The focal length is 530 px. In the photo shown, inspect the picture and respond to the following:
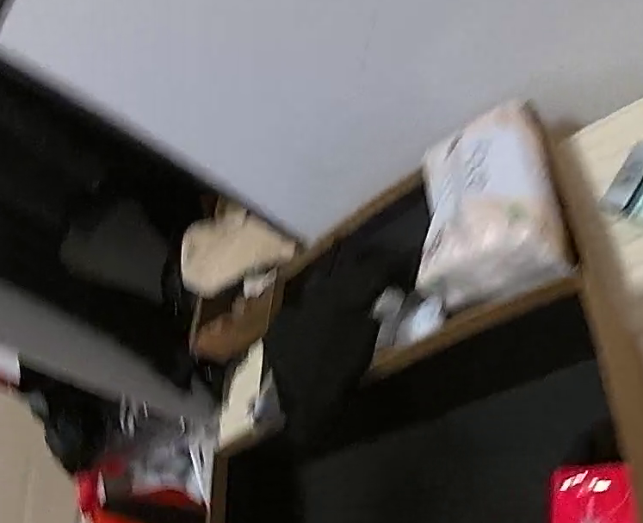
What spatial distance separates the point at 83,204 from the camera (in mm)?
596

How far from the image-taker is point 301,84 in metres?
0.401

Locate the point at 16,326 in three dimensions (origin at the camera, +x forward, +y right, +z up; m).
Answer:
(0.738, -0.491, -0.068)

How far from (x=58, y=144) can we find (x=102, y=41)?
7.36 inches

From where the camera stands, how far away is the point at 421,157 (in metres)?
0.436

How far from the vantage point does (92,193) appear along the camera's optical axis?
0.582m

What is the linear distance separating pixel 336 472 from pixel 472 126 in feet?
0.934

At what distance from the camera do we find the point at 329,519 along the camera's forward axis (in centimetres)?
35.8

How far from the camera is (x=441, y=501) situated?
289 mm

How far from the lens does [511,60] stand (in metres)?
0.355

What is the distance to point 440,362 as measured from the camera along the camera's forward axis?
0.999 ft

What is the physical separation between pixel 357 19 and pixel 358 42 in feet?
0.063

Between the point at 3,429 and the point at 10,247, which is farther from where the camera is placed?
the point at 3,429

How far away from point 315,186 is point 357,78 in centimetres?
11.8

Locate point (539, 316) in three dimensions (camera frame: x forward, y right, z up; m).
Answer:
(0.261, 0.115, -0.027)

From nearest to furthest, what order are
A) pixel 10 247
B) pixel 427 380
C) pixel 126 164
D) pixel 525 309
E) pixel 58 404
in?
pixel 525 309
pixel 427 380
pixel 126 164
pixel 10 247
pixel 58 404

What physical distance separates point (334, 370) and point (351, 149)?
0.193 m

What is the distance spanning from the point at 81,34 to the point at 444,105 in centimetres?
30.1

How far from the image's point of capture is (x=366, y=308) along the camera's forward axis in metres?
0.368

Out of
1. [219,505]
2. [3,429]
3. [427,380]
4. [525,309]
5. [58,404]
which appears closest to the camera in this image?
[525,309]

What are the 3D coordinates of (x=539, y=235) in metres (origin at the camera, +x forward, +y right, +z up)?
(0.257, 0.111, 0.016)

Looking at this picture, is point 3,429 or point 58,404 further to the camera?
point 3,429

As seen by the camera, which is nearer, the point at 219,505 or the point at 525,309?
the point at 525,309
